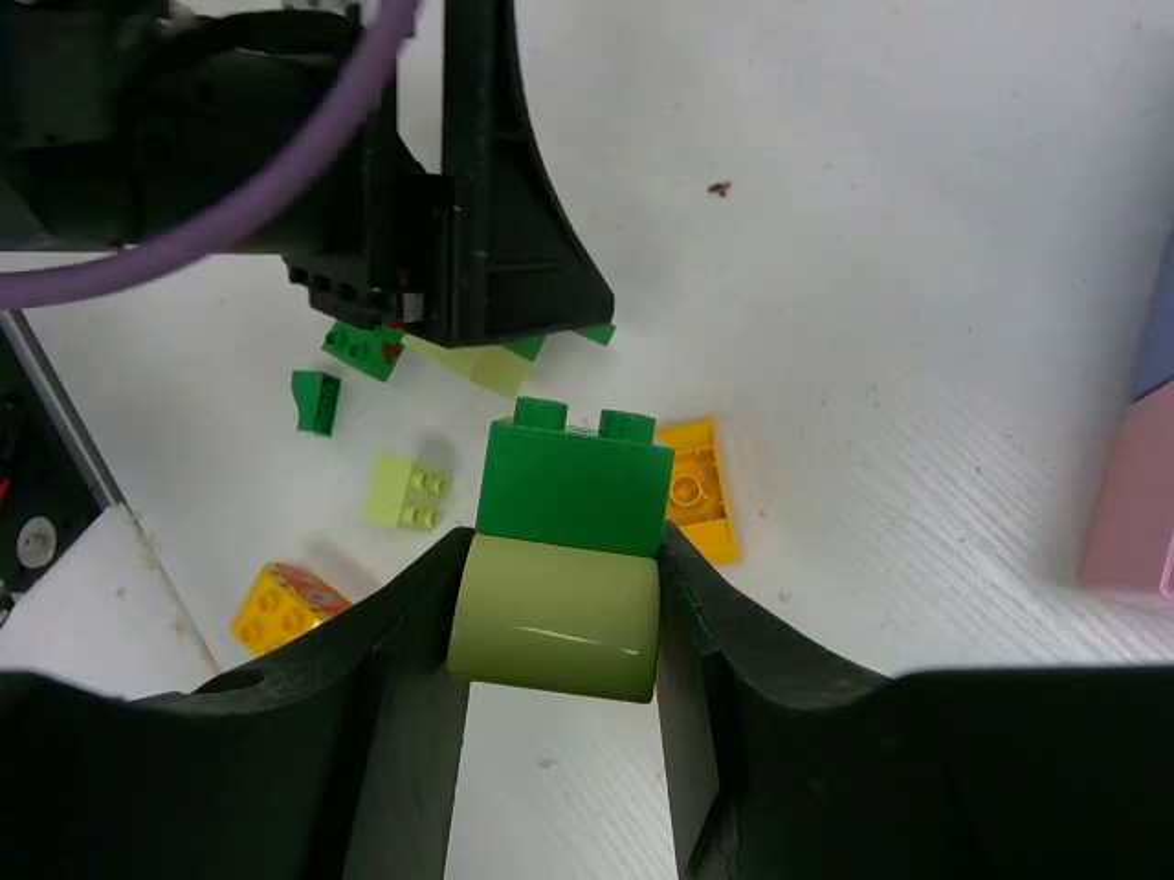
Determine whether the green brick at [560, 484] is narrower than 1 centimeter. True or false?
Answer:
False
